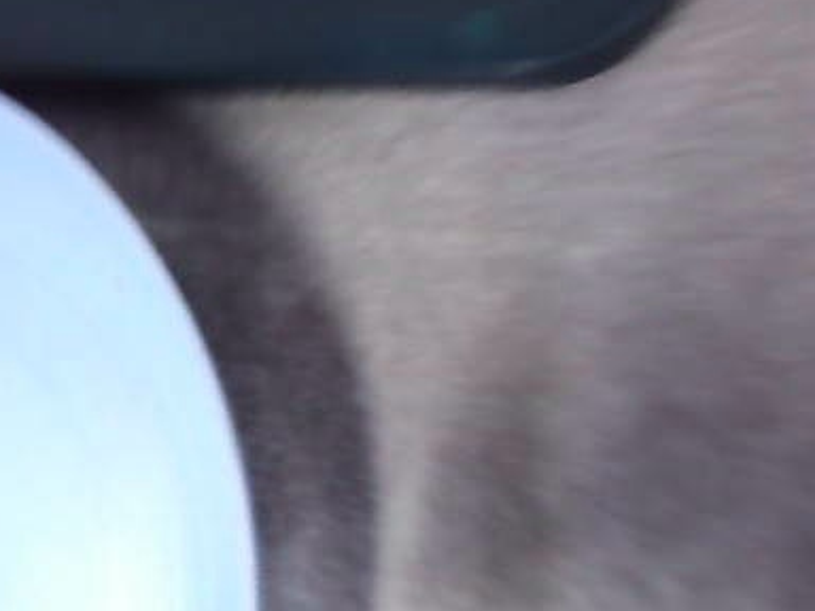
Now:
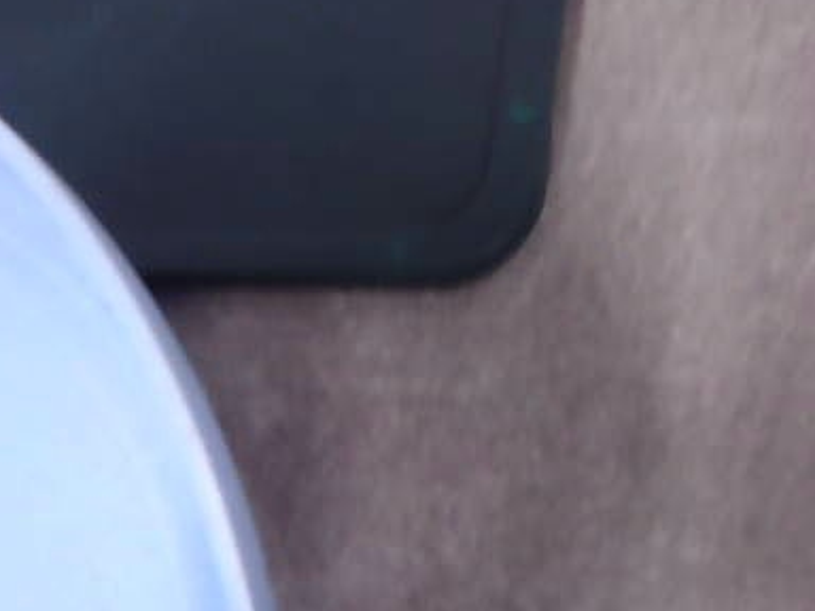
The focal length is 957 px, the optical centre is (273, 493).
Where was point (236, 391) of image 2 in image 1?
[251, 250]
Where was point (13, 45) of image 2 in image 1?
out of view
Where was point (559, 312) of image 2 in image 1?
[748, 127]
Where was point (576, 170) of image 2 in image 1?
out of view
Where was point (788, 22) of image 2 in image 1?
out of view
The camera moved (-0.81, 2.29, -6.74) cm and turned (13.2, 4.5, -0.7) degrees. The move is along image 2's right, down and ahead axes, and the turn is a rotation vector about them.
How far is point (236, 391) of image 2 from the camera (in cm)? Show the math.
Match in image 1: (251, 250)
Lens distortion: small
With the camera's turn undone = (251, 250) rotated by (-13.2, -4.5, 0.7) degrees = (179, 474)
Parallax in y = 474 - 391 = 83 px
Pixels from centre = 474 - 493 = -19 px
Depth = (focal length * move down - pixels from centre * move ahead) / parallax = (957 * 2.29 - (-19) * (-6.74)) / 83 = (2191.53 - 128.06) / 83 = 2063.47 / 83 = 24.9 cm
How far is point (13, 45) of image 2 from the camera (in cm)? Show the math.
Match in image 1: out of view, so can't triangulate
Estimated depth ~ 28.7 cm
